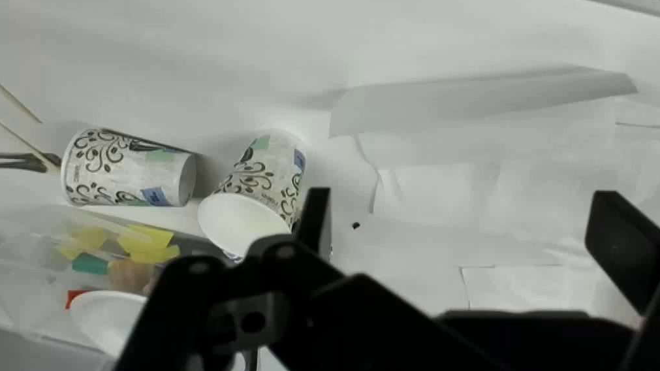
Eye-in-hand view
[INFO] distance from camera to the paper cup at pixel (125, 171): 0.50 meters
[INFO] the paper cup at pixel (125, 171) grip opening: 0.07 meters
